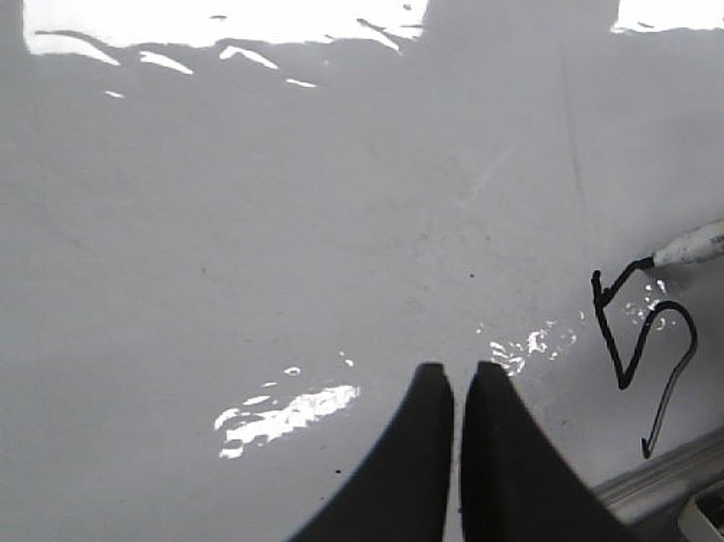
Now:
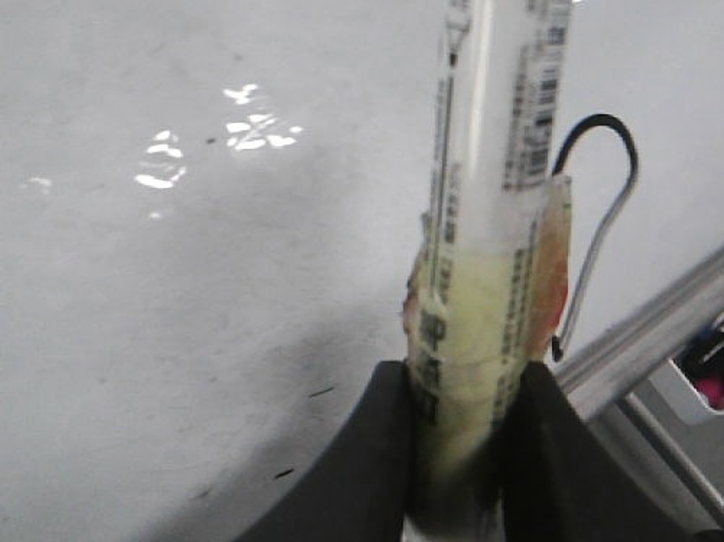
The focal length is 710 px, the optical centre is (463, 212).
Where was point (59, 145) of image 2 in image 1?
[409, 267]
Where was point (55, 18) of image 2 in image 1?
[416, 211]
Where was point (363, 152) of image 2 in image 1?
[537, 296]
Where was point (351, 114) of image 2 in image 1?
[533, 275]
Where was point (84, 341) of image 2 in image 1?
[404, 366]
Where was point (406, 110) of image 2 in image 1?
[560, 278]
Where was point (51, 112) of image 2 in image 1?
[408, 252]
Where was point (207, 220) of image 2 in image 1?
[463, 316]
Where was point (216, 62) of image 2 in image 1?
[475, 240]
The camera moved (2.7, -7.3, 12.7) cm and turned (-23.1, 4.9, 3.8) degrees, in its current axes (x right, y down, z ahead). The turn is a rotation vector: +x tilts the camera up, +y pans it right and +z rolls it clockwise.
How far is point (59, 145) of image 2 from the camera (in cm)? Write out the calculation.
In image 1: (409, 267)
Lens distortion: small
With the camera's turn undone = (409, 267) rotated by (23.1, -4.9, -3.8) degrees = (336, -23)
Shift in x = 336 - 59 = 277 px
Pixels from centre = 336 - 463 = -127 px
Depth = (focal length * move right - pixels from centre * move ahead) / shift = (710 * 2.7 - (-127) * 12.7) / 277 = (1917 - (-1612.9)) / 277 = 3529.9 / 277 = 12.7 cm
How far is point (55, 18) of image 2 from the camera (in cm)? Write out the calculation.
In image 1: (416, 211)
Lens distortion: small
With the camera's turn undone = (416, 211) rotated by (23.1, -4.9, -3.8) degrees = (337, -88)
Shift in x = 337 - 55 = 282 px
Pixels from centre = 337 - 463 = -126 px
Depth = (focal length * move right - pixels from centre * move ahead) / shift = (710 * 2.7 - (-126) * 12.7) / 282 = (1917 - (-1600.2)) / 282 = 3517.2 / 282 = 12.5 cm
